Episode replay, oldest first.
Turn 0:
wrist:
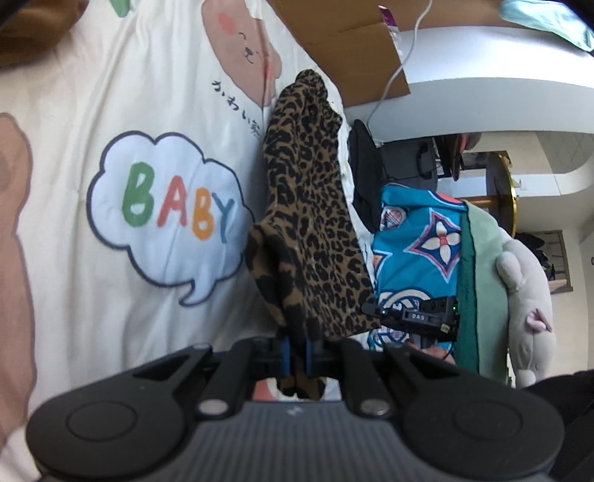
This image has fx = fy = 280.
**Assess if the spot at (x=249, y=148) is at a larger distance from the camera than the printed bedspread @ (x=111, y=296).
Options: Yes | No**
Yes

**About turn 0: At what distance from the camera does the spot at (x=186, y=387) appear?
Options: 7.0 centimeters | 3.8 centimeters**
7.0 centimeters

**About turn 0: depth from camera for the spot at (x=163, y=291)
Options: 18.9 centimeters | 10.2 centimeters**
18.9 centimeters

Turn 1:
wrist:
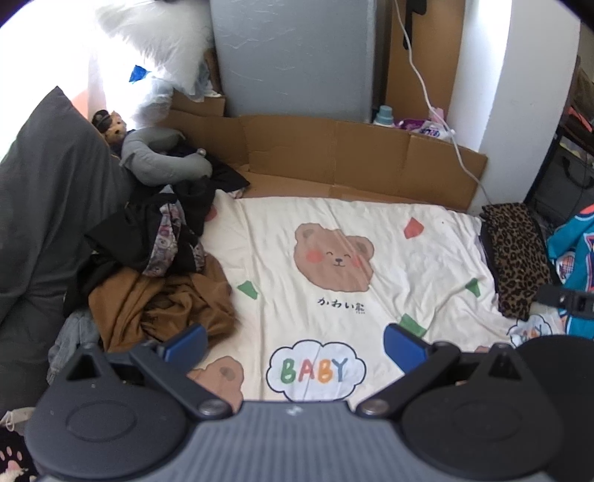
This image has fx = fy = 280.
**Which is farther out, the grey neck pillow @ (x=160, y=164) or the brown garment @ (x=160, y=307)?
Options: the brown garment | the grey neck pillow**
the grey neck pillow

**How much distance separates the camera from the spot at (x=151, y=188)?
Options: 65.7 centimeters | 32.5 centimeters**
65.7 centimeters

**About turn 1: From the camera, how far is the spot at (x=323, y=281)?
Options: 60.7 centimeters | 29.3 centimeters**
60.7 centimeters

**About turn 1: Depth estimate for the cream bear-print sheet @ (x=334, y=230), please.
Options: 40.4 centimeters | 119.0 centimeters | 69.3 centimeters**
69.3 centimeters

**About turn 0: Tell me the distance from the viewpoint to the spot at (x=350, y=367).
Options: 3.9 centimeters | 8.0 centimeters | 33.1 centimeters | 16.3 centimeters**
8.0 centimeters

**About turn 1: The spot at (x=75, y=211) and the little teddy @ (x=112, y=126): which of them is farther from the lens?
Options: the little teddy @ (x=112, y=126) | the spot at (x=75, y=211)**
the little teddy @ (x=112, y=126)

